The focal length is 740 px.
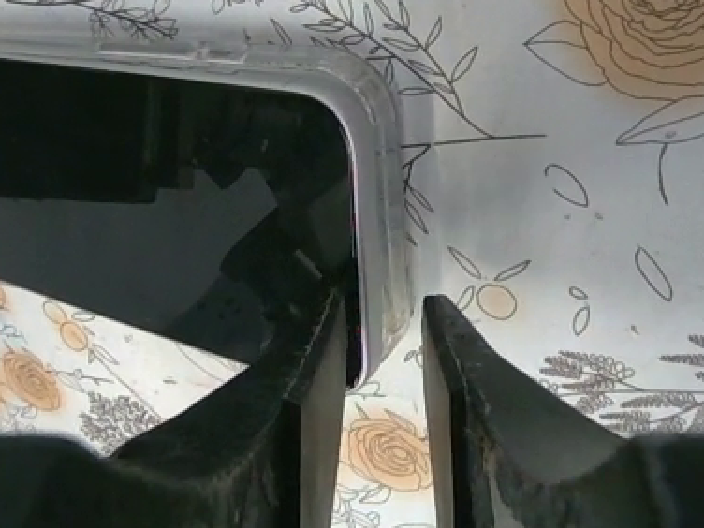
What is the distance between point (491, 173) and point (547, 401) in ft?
0.23

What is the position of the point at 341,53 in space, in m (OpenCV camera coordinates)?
(-0.002, -0.044, 0.150)

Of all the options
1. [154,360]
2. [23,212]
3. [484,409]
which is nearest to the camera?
[484,409]

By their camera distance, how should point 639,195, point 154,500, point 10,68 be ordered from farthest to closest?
point 10,68 > point 639,195 > point 154,500

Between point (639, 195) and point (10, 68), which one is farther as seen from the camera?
point (10, 68)

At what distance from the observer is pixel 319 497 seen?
120 millimetres

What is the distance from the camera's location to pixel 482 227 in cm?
15.6

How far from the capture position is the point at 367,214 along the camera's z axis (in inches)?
5.92

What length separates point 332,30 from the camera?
14.9 cm

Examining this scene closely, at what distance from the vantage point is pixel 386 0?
5.50 inches

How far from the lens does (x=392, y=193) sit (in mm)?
156

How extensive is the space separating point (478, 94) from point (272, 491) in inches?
3.58

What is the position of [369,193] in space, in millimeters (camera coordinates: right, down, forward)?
(4, -14, 148)

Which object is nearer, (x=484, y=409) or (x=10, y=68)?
(x=484, y=409)

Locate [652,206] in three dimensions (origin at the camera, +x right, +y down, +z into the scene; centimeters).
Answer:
(5.7, -1.1, 13.6)

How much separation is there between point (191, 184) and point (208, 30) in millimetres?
35

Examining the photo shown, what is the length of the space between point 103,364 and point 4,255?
0.05 metres

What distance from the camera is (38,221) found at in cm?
20.7

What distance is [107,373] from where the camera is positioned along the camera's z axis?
0.824 feet

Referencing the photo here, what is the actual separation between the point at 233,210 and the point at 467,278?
0.180 feet

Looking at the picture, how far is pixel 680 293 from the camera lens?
0.14 metres
